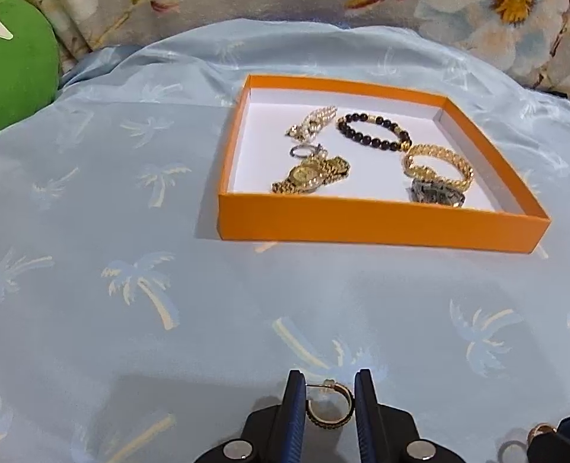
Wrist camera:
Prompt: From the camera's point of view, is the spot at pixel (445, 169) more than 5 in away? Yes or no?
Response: yes

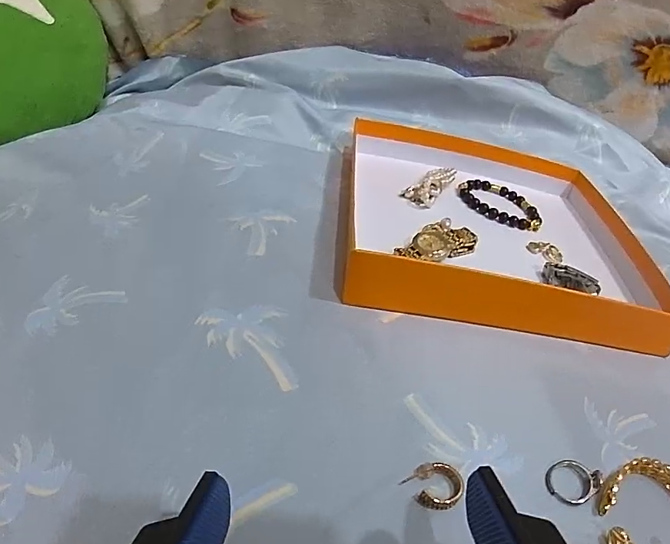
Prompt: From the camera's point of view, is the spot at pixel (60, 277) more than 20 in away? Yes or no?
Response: no

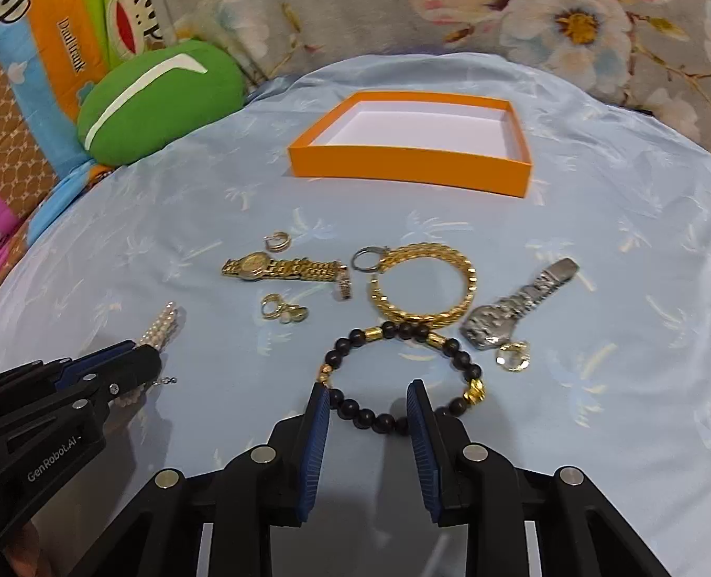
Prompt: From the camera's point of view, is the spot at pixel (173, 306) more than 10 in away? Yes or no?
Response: no

